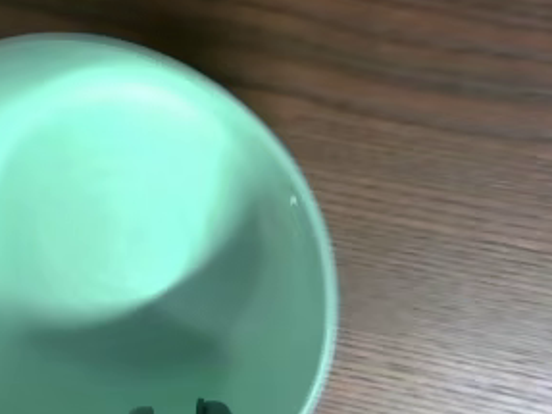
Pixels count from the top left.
how far away is point (345, 35) from the camera in this shot
Tell me briefly. The z-distance from the camera to point (345, 35) is 6.7 inches.
what depth is point (308, 339) at
Tell me briefly. Point (308, 339) is at a depth of 6.0 inches.
So how far is point (420, 389) from point (345, 35)? Tell me briefly. The distance from point (420, 389) to point (345, 35) is 4.2 inches.
Point (214, 220) is how far from the camera? Tell me briefly. From where the picture was taken, point (214, 220) is about 7.1 inches away.
So how far is point (537, 284) from point (308, 339)? Tell me briefly. Going straight from point (537, 284) to point (308, 339) covers 2.9 inches.
